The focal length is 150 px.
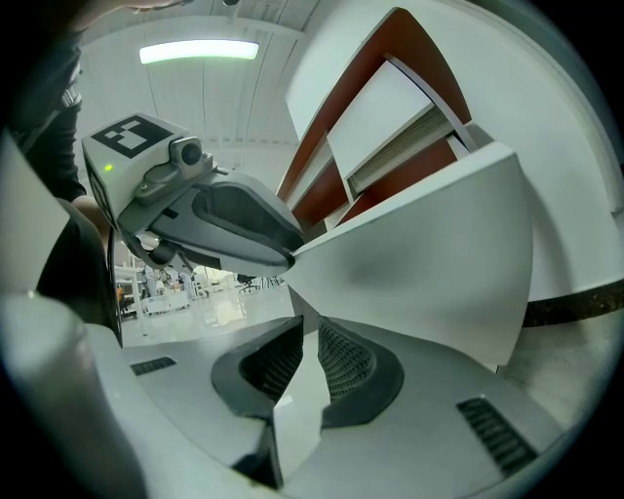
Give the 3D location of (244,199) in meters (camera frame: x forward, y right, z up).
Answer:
(0.121, -0.060, 0.042)

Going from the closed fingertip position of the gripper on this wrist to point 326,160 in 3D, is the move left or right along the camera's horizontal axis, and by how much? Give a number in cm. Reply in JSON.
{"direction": "right", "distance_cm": 4.1}

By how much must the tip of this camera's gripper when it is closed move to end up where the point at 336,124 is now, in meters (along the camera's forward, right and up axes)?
(0.144, 0.058, 0.305)

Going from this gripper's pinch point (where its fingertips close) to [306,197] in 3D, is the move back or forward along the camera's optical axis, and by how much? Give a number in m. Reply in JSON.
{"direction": "forward", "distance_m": 0.389}

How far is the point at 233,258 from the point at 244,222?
0.06m

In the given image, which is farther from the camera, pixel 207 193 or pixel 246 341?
pixel 207 193

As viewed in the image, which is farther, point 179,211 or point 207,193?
point 207,193

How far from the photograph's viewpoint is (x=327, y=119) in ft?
0.88

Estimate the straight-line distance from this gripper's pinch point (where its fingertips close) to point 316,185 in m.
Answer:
0.40

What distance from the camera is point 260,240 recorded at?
0.10m

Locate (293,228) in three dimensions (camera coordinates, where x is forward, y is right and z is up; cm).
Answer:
(11.5, -1.4, 1.4)

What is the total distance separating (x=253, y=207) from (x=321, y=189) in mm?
379

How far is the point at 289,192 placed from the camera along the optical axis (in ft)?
1.84

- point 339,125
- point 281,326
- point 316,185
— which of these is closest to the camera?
point 281,326

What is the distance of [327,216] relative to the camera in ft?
2.63

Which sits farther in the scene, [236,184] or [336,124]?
[336,124]

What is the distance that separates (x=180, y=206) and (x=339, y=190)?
0.49 meters

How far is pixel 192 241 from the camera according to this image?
0.253 ft

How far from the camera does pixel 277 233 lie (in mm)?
124

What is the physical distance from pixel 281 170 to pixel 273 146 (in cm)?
90.9

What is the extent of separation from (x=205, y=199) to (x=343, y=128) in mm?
279

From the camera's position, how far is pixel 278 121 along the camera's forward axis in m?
2.08

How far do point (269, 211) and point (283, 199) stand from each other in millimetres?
533

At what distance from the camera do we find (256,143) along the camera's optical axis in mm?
2387

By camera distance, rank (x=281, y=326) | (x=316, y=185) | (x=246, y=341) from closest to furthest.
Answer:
(x=246, y=341), (x=281, y=326), (x=316, y=185)

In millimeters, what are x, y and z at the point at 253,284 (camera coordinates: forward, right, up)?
(4468, -1852, -1203)

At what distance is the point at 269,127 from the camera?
7.071 ft
